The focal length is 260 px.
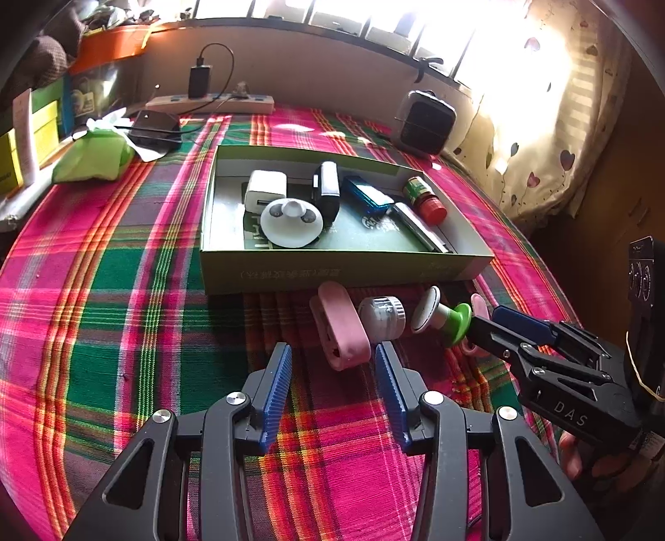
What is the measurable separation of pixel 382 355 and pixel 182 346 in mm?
103

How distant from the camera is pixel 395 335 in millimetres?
143

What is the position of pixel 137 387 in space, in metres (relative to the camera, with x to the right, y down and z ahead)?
(-0.100, 0.054, 0.096)

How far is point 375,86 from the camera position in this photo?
505 mm

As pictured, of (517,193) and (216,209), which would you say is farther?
(517,193)

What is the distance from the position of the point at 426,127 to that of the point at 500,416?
51.0 centimetres

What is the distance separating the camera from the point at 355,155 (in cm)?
35.2

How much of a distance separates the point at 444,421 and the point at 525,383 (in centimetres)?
6.8

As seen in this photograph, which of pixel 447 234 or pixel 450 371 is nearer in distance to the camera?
pixel 450 371

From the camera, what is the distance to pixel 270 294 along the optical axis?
0.157 metres

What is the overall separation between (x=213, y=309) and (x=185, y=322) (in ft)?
0.061

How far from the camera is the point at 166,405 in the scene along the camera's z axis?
3.80 inches

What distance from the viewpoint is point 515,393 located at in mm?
157

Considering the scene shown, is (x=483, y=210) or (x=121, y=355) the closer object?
(x=121, y=355)

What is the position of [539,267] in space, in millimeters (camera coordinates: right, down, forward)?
(356, -26, 332)

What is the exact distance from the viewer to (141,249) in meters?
0.147

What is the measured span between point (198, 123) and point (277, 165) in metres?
0.222

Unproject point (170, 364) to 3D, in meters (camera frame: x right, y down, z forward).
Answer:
(-0.084, 0.043, 0.110)

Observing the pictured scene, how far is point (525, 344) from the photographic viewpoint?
0.114 m

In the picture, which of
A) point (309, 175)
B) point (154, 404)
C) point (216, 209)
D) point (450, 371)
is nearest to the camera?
point (154, 404)

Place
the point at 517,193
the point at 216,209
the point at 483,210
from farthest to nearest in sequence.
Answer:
the point at 517,193, the point at 483,210, the point at 216,209

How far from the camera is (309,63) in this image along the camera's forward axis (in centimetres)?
43.9
